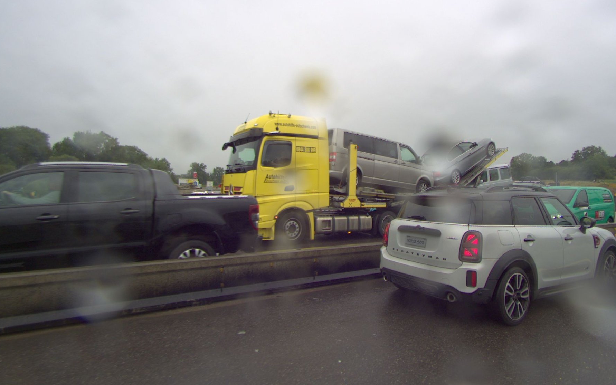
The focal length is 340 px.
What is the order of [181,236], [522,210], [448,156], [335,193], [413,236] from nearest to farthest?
[413,236]
[522,210]
[181,236]
[335,193]
[448,156]

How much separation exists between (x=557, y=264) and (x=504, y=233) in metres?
1.28

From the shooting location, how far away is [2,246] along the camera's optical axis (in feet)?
13.1

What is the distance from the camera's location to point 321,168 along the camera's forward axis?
10.1m

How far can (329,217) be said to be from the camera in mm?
10332

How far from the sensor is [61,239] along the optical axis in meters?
4.28

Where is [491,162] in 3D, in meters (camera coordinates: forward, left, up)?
(14.79, -8.07, 1.25)

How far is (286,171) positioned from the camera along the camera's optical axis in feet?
31.2

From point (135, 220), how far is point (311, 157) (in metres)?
5.85

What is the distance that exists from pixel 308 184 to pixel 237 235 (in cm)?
426

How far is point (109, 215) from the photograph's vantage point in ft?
14.9

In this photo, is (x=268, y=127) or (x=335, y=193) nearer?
(x=268, y=127)

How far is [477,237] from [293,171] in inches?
253

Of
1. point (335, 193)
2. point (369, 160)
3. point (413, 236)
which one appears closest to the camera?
point (413, 236)

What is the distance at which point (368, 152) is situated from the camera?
36.2 feet

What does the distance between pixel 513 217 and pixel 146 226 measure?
4.76 metres

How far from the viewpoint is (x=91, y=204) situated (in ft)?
14.8

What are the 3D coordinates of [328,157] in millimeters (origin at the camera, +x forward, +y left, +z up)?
(10174, -615, 1006)

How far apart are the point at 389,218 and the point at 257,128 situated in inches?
285

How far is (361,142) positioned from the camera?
10728 millimetres

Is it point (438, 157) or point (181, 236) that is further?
point (438, 157)

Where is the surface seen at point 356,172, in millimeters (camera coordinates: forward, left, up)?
(10827, -1546, 621)

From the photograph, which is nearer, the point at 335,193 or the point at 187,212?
the point at 187,212
